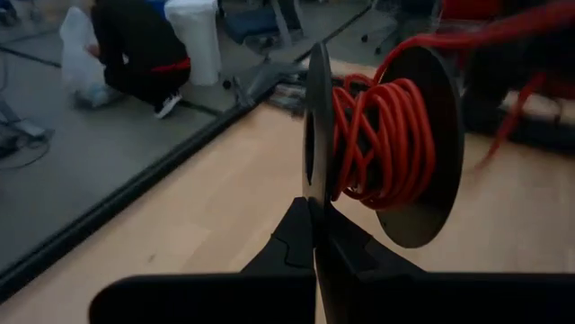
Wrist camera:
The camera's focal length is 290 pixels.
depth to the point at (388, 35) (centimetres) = 286.7
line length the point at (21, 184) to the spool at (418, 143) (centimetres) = 217.8
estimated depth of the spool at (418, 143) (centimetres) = 9.7
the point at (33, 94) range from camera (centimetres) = 248.5
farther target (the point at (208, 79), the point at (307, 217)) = point at (208, 79)
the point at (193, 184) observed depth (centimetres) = 40.3
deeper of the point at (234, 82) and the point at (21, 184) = point at (21, 184)
